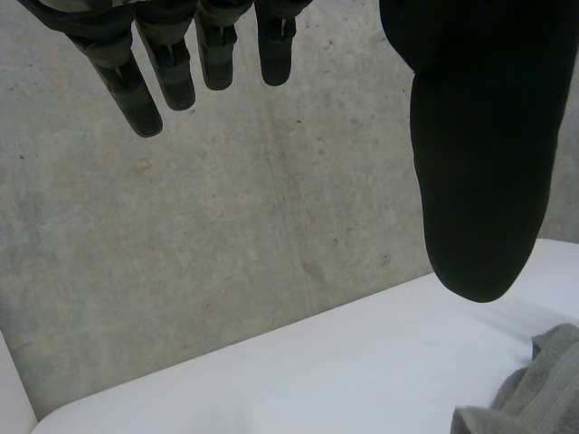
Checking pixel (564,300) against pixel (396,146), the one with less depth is pixel (564,300).
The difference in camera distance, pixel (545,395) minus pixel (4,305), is -11.1 inches.
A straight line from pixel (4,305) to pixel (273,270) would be 19.8 inches long.
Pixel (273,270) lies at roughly 30.3 inches from the camera.
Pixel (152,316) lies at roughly 28.0 inches from the camera.
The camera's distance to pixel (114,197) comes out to 26.4 inches.
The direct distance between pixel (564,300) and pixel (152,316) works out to 30.4 inches.
